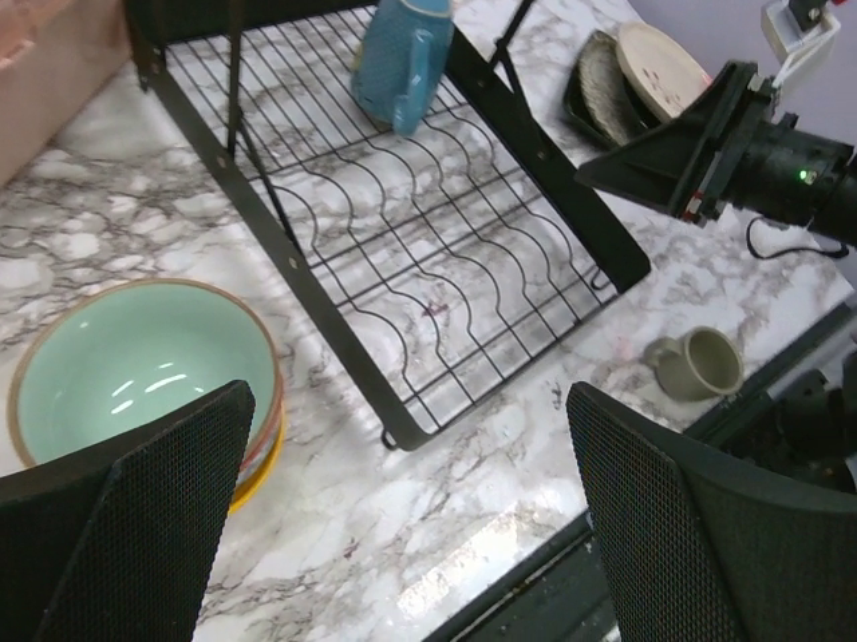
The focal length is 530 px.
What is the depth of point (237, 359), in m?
0.276
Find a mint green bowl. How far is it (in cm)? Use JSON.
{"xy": [150, 344], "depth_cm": 27.7}
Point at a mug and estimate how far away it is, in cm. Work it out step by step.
Position in the image: (399, 63)
Edge pixels: (362, 45), (443, 73)
Size in the image = √((443 - 362)² + (73 - 45)²) = 86 px
True size ≈ 7.4 cm
Distance from the camera = focal length · true size / size in the image = 530 · 7.4 / 86 = 45.6 cm
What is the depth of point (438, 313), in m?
0.457
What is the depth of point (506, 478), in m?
0.419
